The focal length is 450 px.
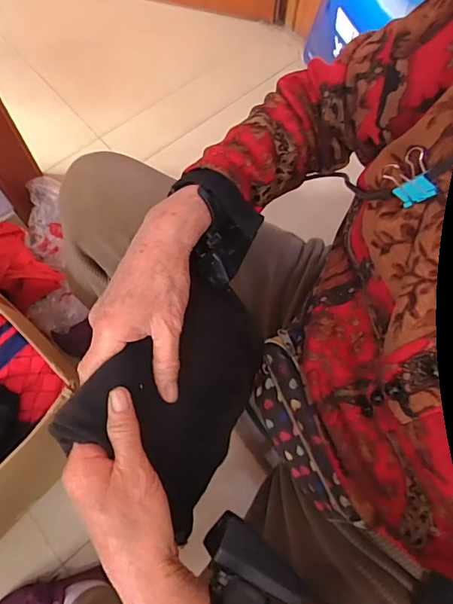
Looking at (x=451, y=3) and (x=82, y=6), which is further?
(x=82, y=6)

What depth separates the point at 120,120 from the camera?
1.122 m

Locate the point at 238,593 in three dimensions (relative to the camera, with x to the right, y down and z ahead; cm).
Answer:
(0.7, 17.2, 26.9)

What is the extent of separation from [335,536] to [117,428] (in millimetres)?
269

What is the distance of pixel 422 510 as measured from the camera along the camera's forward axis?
0.285m

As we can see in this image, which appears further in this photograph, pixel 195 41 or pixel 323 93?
pixel 195 41

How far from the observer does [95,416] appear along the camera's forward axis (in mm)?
307

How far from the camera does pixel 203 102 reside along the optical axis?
1.123m

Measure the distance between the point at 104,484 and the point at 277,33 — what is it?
51.00 inches

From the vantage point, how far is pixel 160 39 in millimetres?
1135

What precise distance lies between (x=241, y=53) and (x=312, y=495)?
112.0cm

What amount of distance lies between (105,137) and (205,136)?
0.785 ft

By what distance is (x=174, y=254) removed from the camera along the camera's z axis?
1.084ft

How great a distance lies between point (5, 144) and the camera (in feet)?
2.571

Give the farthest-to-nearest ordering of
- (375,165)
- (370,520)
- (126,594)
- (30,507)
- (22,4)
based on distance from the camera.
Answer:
(22,4), (30,507), (370,520), (375,165), (126,594)

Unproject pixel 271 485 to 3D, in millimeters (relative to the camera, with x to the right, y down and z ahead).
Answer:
(51, 210, 520)

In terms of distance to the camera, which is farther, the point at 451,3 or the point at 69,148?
the point at 69,148

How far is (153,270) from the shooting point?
325 millimetres

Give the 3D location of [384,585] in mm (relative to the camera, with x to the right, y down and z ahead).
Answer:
(145, 261, 418)

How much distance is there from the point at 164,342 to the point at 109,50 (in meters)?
0.974

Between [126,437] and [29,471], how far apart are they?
1.395 ft

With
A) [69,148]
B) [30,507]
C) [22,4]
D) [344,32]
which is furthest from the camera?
[22,4]

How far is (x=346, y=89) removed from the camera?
362mm
